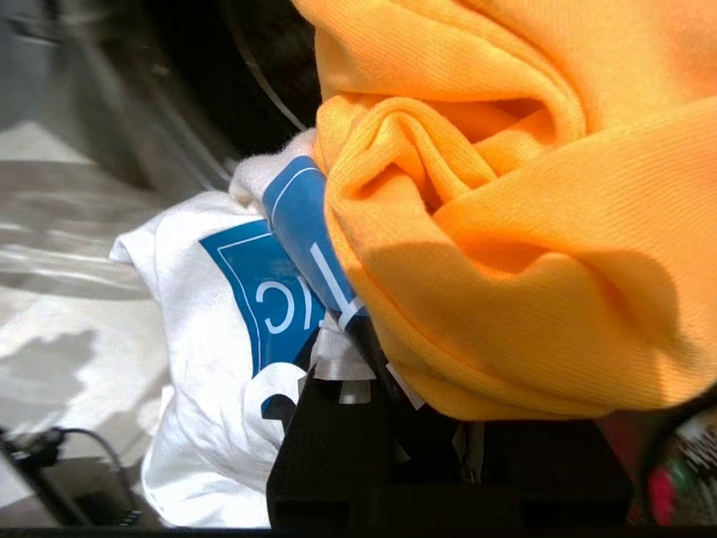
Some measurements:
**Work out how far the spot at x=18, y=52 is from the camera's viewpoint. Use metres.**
0.539 meters

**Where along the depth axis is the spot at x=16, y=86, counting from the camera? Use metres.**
0.577 meters

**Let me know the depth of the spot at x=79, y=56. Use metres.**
0.569 meters

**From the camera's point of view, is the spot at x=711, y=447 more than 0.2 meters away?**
yes

